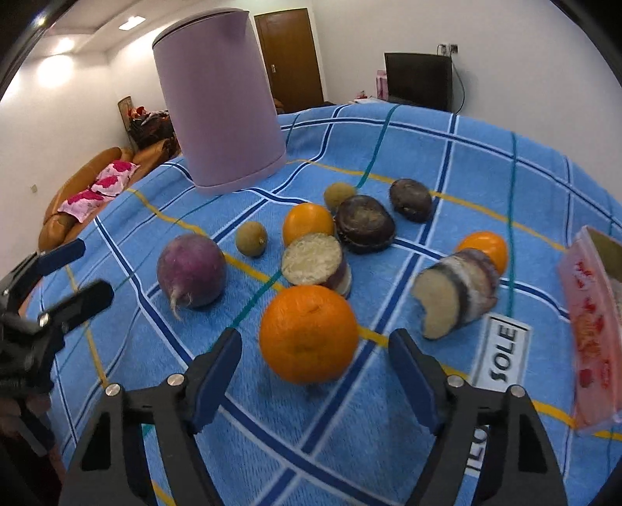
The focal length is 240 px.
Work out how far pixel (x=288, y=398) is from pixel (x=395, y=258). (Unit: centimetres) about 11.5 centimetres
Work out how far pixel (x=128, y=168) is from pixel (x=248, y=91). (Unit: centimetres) about 284.0 centimetres
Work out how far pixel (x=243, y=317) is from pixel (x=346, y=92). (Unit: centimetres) about 360.5 centimetres
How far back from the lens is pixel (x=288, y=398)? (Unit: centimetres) about 11.0 centimetres
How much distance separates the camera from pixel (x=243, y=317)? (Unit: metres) about 0.147 metres
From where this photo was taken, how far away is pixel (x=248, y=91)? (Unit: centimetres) about 20.4 centimetres
